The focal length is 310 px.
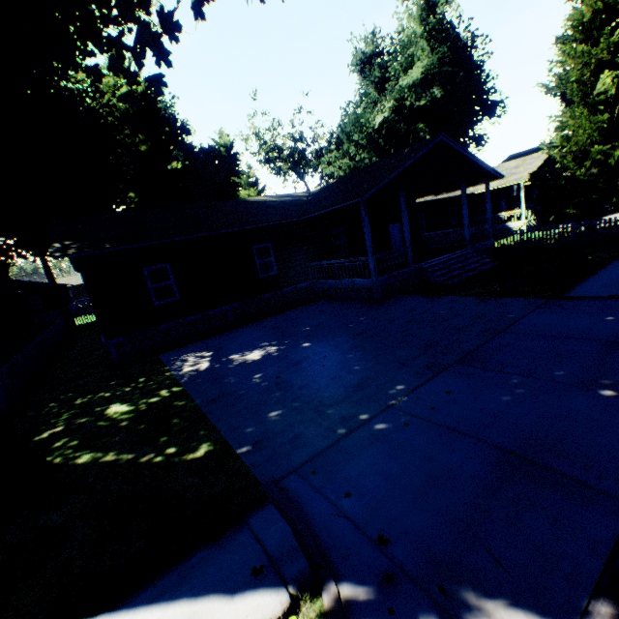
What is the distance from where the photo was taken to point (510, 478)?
3.68 meters

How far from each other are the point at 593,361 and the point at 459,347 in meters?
2.43

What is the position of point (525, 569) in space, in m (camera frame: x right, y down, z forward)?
(1.94, 2.33, 2.77)

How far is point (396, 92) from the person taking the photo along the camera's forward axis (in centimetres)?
3544

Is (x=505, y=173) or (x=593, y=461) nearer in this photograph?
(x=593, y=461)

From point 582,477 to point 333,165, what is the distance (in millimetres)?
48124

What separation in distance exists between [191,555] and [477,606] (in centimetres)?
292

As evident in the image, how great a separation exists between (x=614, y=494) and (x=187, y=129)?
78.3 metres

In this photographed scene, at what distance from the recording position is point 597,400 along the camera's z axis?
464cm

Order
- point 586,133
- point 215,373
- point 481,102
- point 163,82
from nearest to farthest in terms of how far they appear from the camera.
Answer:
point 215,373
point 163,82
point 586,133
point 481,102

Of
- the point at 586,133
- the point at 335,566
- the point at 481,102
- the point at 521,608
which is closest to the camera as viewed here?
the point at 521,608

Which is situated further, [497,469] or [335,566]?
[497,469]

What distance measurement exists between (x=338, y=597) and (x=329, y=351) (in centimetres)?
648

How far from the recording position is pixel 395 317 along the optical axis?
1105 cm

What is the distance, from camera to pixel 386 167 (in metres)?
14.2

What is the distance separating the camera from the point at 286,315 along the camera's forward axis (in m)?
15.0

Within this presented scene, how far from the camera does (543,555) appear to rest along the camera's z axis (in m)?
2.85

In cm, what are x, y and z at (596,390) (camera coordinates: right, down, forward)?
(451, 127, 487)

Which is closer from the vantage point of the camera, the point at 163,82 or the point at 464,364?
the point at 464,364

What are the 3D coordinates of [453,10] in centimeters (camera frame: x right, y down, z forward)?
(1634, -3406, 3522)

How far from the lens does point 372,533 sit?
132 inches

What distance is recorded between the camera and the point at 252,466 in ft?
16.1

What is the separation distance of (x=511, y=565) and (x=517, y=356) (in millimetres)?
4650
